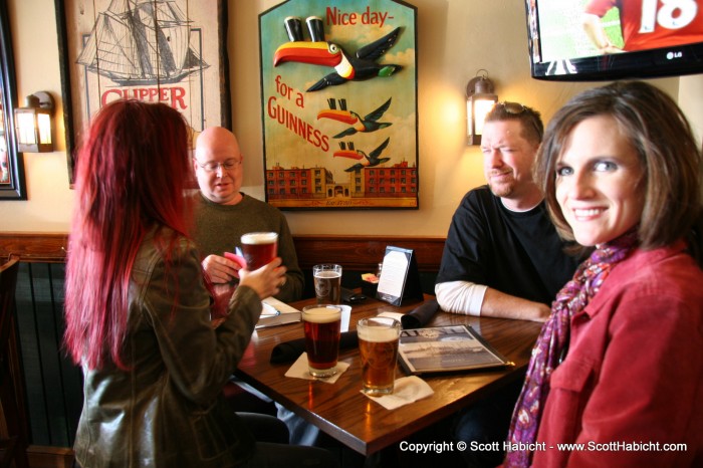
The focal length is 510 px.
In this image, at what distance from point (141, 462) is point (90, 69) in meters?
2.42

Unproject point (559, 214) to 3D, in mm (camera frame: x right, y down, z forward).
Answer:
(498, -47, 1225)

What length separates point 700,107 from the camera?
1.90 meters

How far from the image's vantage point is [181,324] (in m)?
1.07

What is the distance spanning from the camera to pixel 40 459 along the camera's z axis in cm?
269

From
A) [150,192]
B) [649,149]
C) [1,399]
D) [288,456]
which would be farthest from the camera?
[1,399]

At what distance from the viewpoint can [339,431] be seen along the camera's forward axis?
3.38 feet

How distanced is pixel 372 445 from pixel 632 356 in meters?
0.49

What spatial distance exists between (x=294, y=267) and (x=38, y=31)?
201 cm

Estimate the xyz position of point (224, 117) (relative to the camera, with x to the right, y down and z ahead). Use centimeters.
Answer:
(-66, -61, 268)

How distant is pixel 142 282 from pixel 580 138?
939 millimetres

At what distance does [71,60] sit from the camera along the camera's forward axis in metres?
2.82

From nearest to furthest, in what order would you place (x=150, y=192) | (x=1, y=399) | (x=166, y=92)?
(x=150, y=192) < (x=1, y=399) < (x=166, y=92)

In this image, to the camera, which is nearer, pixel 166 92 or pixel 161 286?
pixel 161 286

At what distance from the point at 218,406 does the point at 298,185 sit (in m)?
1.60

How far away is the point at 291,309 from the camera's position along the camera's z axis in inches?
71.1

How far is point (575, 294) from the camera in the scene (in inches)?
43.6

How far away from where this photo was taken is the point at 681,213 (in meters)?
0.92

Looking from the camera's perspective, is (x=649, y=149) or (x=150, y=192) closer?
(x=649, y=149)

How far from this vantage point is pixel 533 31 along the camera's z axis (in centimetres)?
187

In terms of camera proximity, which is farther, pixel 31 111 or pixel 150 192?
pixel 31 111

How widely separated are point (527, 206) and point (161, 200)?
1.36 m

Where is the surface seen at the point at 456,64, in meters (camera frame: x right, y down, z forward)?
(0.51, -0.83, 2.50)
